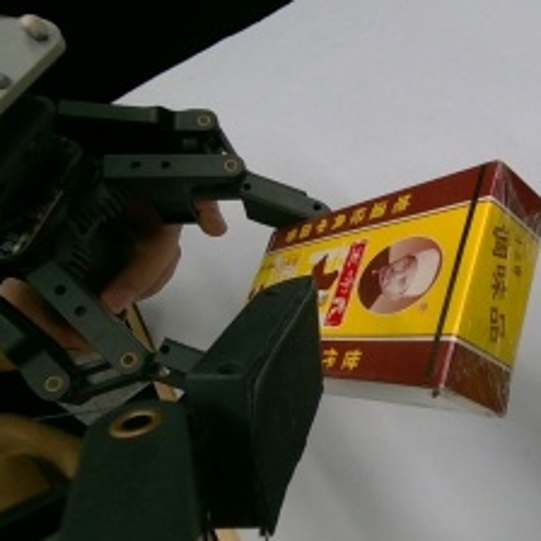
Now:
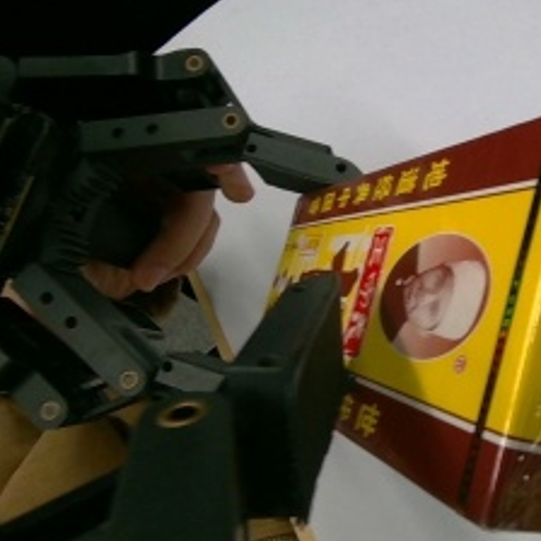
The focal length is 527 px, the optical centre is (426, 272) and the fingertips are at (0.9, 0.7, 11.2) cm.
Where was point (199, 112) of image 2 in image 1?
[204, 156]
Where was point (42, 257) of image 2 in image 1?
[57, 257]
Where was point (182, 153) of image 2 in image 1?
[184, 186]
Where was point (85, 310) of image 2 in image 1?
[94, 302]
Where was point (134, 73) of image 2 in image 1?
[154, 122]
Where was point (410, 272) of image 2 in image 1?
[383, 264]
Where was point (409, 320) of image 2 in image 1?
[383, 292]
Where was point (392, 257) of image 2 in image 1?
[367, 258]
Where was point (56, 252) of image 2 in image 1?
[69, 254]
